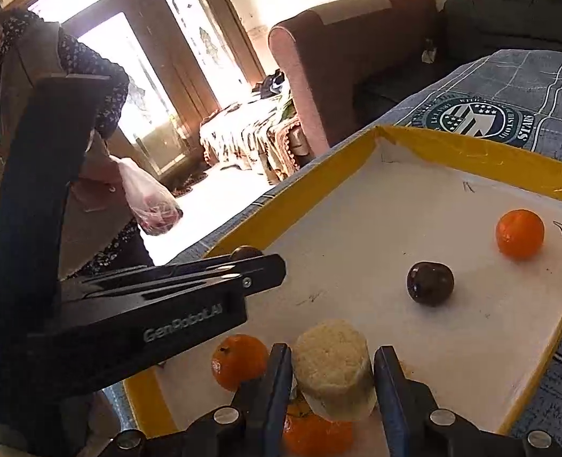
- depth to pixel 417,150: 29.2 cm
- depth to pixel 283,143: 166.0 cm
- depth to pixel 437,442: 5.8 cm
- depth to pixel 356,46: 124.3 cm
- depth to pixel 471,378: 13.9 cm
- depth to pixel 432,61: 127.9 cm
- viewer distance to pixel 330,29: 115.7 cm
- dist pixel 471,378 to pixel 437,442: 10.6 cm
